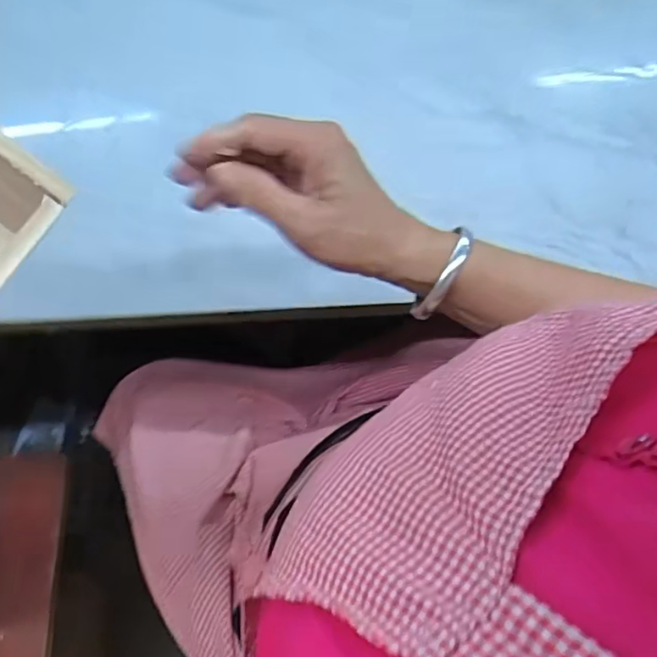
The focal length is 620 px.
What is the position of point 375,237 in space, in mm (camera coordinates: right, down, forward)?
(27, -51, 364)

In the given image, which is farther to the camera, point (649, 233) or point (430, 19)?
point (430, 19)

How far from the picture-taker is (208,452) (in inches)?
21.57

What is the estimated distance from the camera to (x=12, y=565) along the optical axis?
0.708m

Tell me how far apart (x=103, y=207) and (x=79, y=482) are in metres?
0.598

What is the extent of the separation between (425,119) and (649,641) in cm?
54.0

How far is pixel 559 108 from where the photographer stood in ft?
2.013

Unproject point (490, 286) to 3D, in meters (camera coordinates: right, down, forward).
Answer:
(0.102, -0.026, 0.392)

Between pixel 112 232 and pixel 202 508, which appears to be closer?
pixel 202 508

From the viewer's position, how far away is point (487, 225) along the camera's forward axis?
0.564m

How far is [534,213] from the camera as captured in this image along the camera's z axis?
0.568 m

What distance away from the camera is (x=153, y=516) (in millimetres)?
514

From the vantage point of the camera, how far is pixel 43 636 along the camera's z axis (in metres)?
0.673

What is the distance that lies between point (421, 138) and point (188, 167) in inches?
11.37

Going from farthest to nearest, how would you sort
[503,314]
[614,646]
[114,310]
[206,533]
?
[114,310] > [206,533] > [503,314] > [614,646]

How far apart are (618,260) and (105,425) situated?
50.8 cm

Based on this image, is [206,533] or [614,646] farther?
[206,533]

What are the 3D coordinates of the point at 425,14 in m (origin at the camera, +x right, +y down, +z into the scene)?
(0.095, -0.304, 0.639)

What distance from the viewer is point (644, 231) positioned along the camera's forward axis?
556 mm

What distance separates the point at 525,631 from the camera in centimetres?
15.8

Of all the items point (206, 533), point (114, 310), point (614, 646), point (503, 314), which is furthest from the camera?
point (114, 310)

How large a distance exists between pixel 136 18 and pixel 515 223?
18.10 inches

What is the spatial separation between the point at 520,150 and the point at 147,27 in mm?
411
